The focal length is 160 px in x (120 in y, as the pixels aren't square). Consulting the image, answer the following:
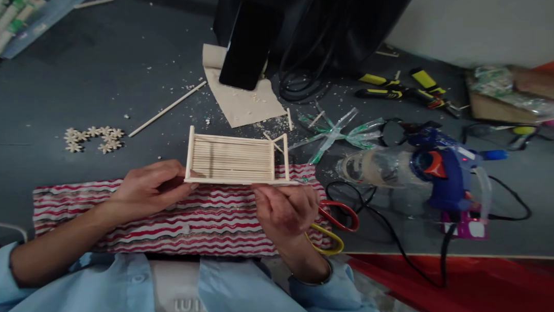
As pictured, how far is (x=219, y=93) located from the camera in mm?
297

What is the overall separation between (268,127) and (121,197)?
0.918 ft

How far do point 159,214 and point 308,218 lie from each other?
8.09 inches

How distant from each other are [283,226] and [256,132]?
0.693ft

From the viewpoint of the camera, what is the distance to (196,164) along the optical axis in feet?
0.700

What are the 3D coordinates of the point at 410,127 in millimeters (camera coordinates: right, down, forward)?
(145, -42, 257)

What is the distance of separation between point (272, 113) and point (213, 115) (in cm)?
11.6

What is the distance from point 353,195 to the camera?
14.90 inches

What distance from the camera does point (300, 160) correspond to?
13.60 inches

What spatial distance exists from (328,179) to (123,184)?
0.343 m

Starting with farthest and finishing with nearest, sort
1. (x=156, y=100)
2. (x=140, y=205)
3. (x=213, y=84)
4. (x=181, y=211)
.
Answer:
1. (x=213, y=84)
2. (x=156, y=100)
3. (x=181, y=211)
4. (x=140, y=205)

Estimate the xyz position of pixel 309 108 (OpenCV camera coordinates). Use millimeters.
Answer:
(59, -128, 385)

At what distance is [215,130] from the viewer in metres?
0.279

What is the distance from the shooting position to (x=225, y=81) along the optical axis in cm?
30.4

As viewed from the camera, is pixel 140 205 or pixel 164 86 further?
pixel 164 86

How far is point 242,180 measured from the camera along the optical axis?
23.0cm

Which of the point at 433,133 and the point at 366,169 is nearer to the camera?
the point at 433,133

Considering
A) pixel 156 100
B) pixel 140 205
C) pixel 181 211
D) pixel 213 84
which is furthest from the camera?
pixel 213 84

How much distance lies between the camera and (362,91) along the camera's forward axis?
0.441 meters

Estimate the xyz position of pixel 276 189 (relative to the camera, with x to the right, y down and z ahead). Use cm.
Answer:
(-0.1, 5.5, 21.2)

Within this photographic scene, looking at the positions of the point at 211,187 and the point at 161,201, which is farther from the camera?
the point at 211,187

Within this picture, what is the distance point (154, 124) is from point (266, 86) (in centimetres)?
23.3

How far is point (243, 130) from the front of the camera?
0.997 ft
